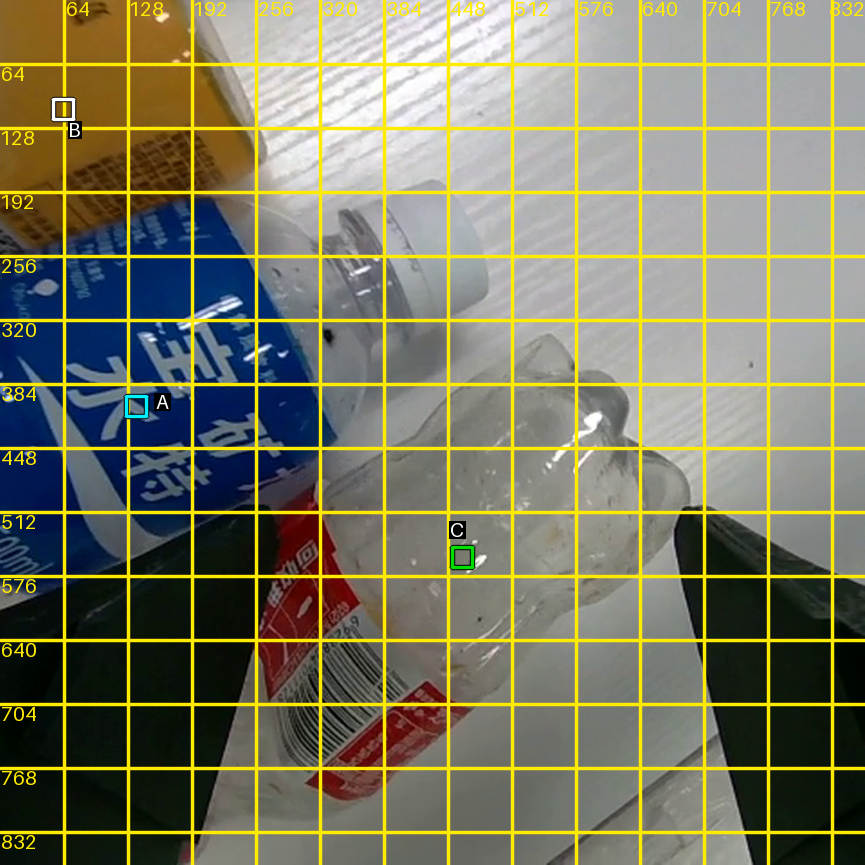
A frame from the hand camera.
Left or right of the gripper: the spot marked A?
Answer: left
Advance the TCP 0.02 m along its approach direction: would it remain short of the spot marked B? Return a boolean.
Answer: True
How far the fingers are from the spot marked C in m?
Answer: About 0.013 m from the spot marked C.
